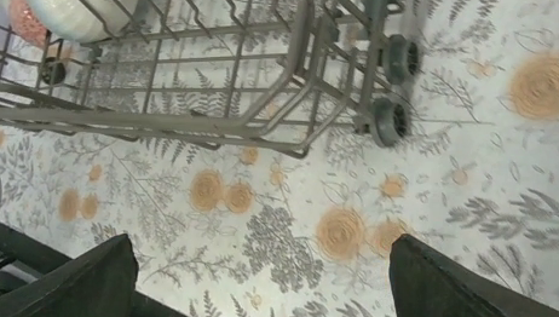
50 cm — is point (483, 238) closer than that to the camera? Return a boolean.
True

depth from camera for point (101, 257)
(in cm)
11.9 cm.

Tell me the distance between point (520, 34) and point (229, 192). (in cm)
26.2 cm.

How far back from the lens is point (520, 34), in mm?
357 mm.

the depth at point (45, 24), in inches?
20.4 in.

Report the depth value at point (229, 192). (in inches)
18.5 in.

